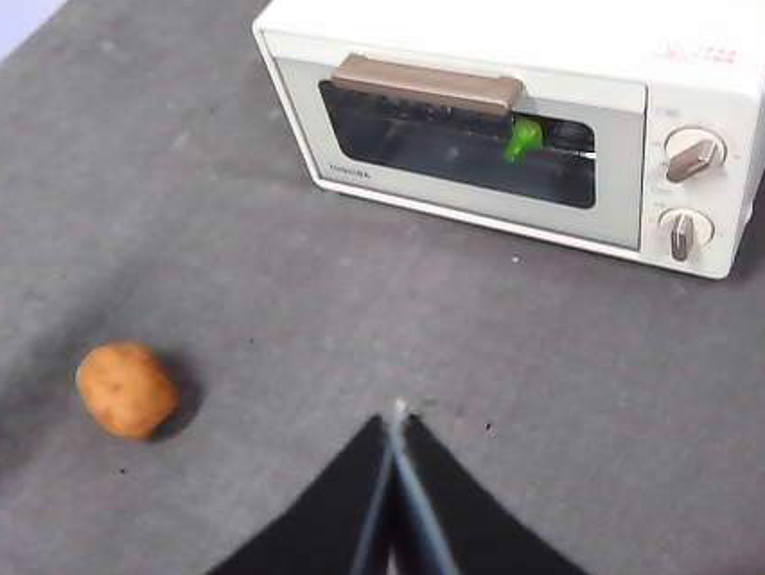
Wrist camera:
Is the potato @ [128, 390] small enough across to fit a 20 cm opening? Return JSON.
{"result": true}

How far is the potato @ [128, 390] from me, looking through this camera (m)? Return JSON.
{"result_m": 0.601}

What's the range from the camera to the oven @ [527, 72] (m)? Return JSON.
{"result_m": 0.523}

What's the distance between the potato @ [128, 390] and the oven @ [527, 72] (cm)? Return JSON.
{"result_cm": 36.5}

